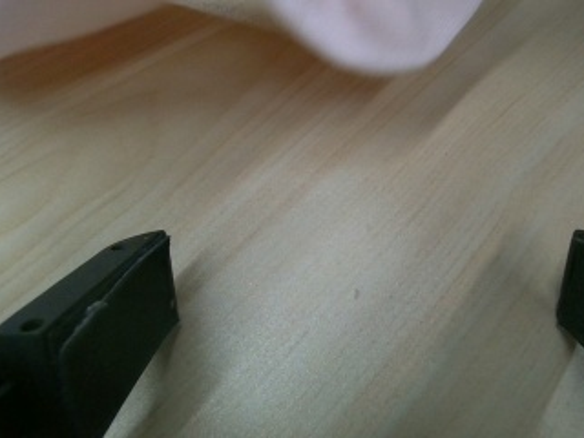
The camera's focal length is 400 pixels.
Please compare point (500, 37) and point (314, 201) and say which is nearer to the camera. point (314, 201)
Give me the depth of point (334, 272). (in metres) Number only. 0.103
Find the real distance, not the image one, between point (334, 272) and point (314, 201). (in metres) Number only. 0.022
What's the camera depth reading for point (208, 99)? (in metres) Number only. 0.131
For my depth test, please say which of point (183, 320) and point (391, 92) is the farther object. point (391, 92)
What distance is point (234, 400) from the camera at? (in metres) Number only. 0.092
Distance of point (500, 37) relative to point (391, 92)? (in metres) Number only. 0.050
